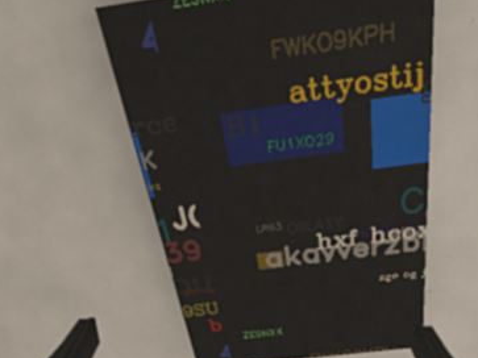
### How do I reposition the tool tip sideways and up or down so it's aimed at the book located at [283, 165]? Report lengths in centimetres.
1.2 cm to the right and 1.4 cm up, roughly.

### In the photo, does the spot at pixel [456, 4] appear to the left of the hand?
nope

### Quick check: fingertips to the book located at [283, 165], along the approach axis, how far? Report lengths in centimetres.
10.3 cm more.

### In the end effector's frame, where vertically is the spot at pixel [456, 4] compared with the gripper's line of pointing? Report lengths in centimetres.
Move 8.3 cm up.

